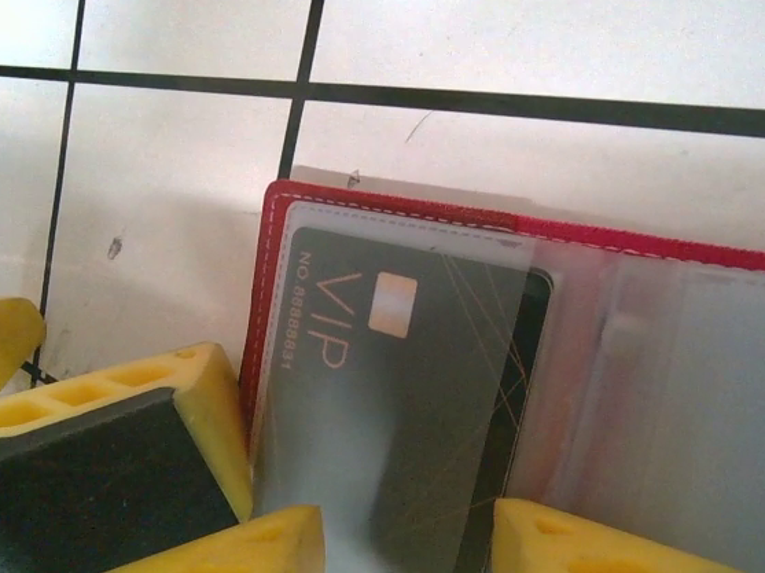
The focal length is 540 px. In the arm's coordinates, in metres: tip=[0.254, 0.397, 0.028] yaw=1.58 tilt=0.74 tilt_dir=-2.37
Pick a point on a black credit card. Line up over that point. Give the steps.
Black credit card: pixel (394, 395)
Where the gripper would land: (431, 517)
Gap right in the picture: about -0.006 m
Gap up in the picture: about 0.022 m
Picture right, in the arm's axes = (cos(yaw), sin(yaw)) = (cos(1.58), sin(1.58)) = (-0.009, 1.000)
Picture up, in the arm's axes = (-sin(yaw), cos(yaw)) = (-1.000, -0.009)
Move = gap right * picture right + gap up * picture up = -0.006 * (-0.009, 1.000) + 0.022 * (-1.000, -0.009) = (-0.022, -0.006) m
Target = tip + move = (0.254, 0.397) + (-0.022, -0.006) = (0.232, 0.391) m
Length of the move = sqrt((-0.022)^2 + (-0.006)^2) = 0.023 m
Lined up already (within 0.02 m)? 0.023 >= 0.02, so no
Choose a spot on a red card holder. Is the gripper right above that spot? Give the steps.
Red card holder: pixel (668, 250)
Where the gripper would land: (431, 517)
Gap right in the picture: about 0.041 m
Gap up in the picture: about 0.045 m
Picture right, in the arm's axes = (cos(yaw), sin(yaw)) = (cos(1.58), sin(1.58)) = (-0.009, 1.000)
Picture up, in the arm's axes = (-sin(yaw), cos(yaw)) = (-1.000, -0.009)
Move = gap right * picture right + gap up * picture up = 0.041 * (-0.009, 1.000) + 0.045 * (-1.000, -0.009) = (-0.045, 0.041) m
Target = tip + move = (0.254, 0.397) + (-0.045, 0.041) = (0.209, 0.438) m
Length of the move = sqrt((-0.045)^2 + 0.041^2) = 0.061 m
Lined up (within 0.02 m)? 0.061 >= 0.02, so no
